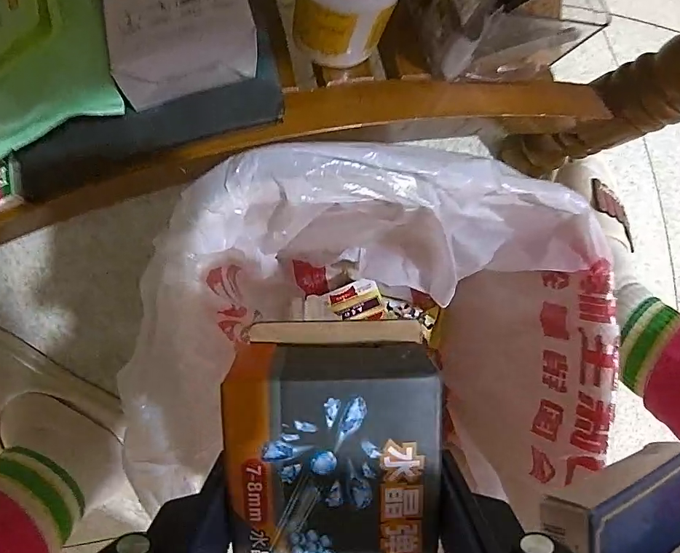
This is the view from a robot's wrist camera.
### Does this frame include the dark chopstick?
No

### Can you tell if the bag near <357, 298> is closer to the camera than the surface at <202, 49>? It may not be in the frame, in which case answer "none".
No

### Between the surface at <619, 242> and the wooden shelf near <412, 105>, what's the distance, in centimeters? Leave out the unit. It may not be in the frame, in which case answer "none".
25.3

